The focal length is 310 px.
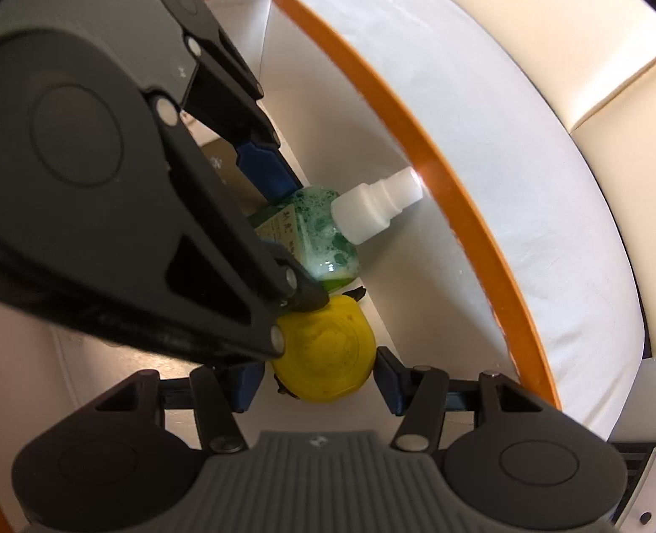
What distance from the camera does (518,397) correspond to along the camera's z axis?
0.070m

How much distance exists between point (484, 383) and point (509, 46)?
0.604 m

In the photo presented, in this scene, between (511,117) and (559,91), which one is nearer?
(511,117)

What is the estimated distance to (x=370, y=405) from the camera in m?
0.172

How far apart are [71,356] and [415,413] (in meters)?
0.188

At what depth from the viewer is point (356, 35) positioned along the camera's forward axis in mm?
289

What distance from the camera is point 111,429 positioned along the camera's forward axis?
4.9cm

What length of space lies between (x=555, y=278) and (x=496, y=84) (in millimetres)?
272

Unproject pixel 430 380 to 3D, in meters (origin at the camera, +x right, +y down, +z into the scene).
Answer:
(0.031, 0.034, 0.086)

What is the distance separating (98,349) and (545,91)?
0.658 metres

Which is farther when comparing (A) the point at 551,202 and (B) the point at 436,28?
(B) the point at 436,28

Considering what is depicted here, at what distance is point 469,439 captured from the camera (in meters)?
0.054

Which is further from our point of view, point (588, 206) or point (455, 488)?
point (588, 206)

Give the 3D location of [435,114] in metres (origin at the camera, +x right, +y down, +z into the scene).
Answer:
(0.104, -0.147, 0.269)

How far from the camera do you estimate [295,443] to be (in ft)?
0.175

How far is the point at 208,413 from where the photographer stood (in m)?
0.065

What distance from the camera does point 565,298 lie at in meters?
0.245
